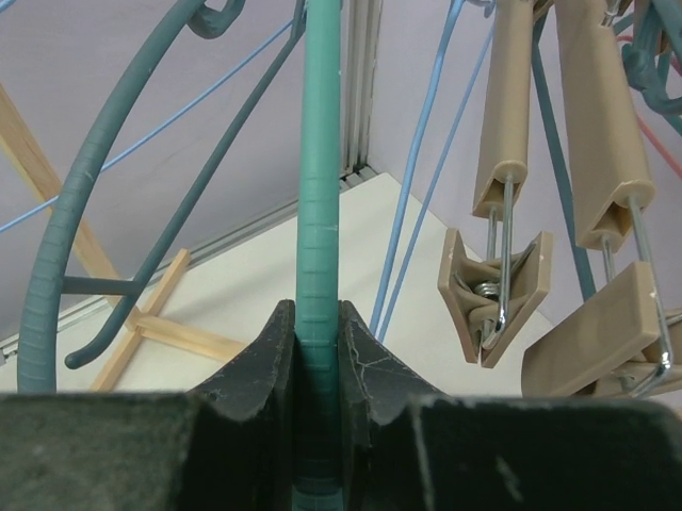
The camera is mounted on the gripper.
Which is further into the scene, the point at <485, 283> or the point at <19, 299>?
the point at <19, 299>
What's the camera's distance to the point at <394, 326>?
0.643 meters
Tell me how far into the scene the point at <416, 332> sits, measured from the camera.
0.638 meters
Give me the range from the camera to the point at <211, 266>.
0.698 meters
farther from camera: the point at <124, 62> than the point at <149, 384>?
no
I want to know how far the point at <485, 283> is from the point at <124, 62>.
0.507 meters
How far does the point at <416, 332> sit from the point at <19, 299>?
0.566 meters
